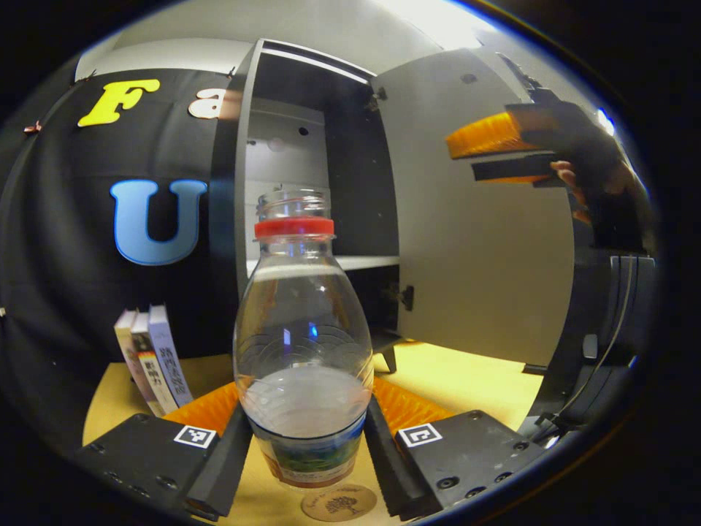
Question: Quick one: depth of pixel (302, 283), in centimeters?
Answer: roughly 8.3cm

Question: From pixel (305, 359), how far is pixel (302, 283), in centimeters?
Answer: roughly 3.1cm

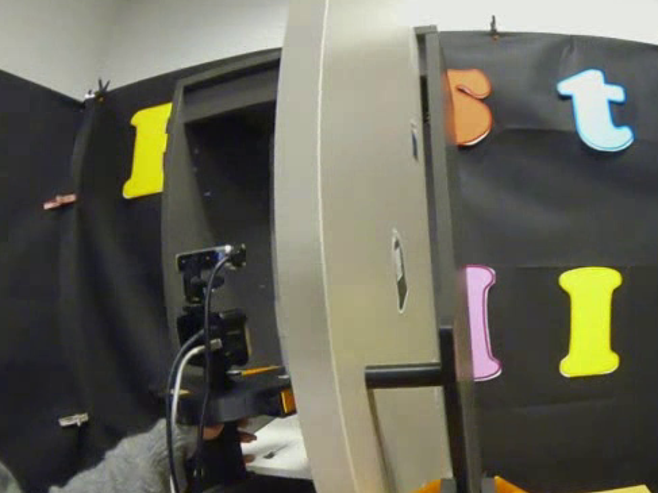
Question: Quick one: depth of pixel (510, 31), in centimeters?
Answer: roughly 99.9cm

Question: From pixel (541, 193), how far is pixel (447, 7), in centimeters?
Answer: roughly 72.9cm

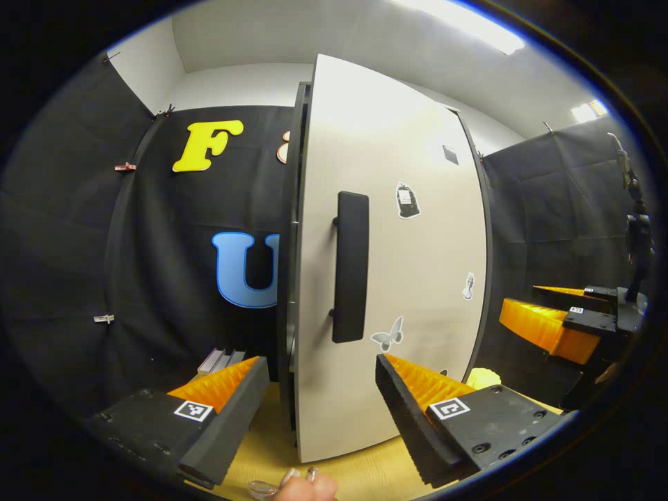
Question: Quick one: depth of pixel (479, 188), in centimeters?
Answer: roughly 34.6cm

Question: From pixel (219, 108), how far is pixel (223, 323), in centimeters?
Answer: roughly 112.7cm

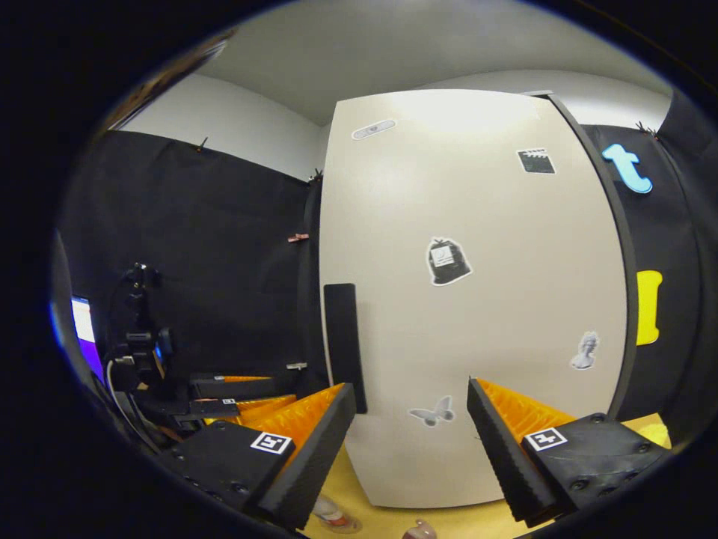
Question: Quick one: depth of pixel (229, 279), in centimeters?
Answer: roughly 99.6cm

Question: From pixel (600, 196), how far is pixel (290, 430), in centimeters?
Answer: roughly 38.9cm

